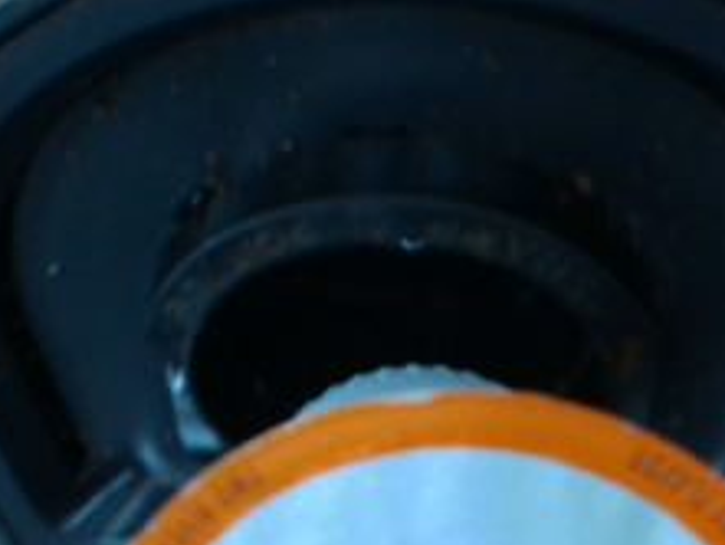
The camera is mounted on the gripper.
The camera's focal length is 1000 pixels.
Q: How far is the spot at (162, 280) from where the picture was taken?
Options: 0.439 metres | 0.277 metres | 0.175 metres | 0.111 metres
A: 0.111 metres
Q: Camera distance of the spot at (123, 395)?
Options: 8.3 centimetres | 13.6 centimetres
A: 13.6 centimetres
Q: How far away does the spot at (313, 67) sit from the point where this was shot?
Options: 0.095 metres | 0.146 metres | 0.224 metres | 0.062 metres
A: 0.095 metres
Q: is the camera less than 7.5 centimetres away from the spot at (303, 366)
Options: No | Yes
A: No
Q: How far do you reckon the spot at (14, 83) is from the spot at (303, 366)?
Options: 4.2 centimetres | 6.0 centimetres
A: 6.0 centimetres
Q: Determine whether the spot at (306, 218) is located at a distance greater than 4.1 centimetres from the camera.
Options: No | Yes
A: Yes
